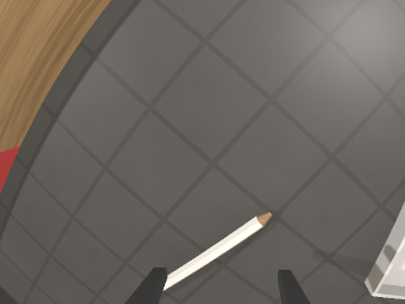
From where the picture was taken, the pencil at (218, 249) is about 20cm away.
The z-distance from the camera to the surface at (271, 231) is 20cm.
The distance between the camera and the surface at (138, 195) comes out to 21cm.
The depth of the surface at (250, 108) is 18cm.
From the camera, the surface at (208, 231) is more distant than the surface at (258, 10) by 4cm.
Straight-line distance, the pencil at (218, 249) to the surface at (138, 195): 7cm.
